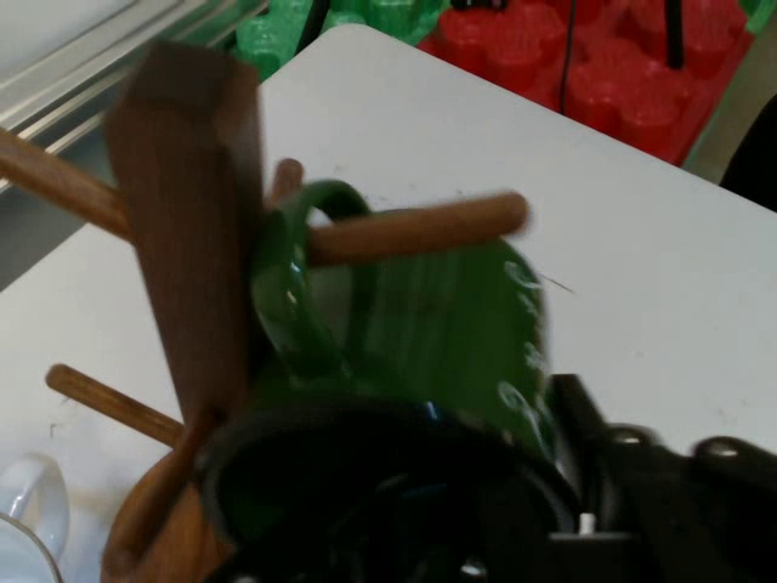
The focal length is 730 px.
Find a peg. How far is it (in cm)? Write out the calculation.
Pixel: (418, 227)
Edge pixels: (310, 247), (529, 212)
Size in the image = √((529 - 310)² + (247 - 212)²) = 222 px
Physical size ≈ 4.8 cm
Distance = focal length × physical size / size in the image = 730 × 4.8 / 222 = 15.8 cm
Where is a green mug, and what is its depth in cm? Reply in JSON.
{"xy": [426, 329], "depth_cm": 16.8}
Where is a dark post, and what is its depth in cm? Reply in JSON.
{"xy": [190, 230], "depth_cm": 15.1}
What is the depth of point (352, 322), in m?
0.169
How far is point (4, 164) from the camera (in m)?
0.162
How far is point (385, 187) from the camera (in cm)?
55.6
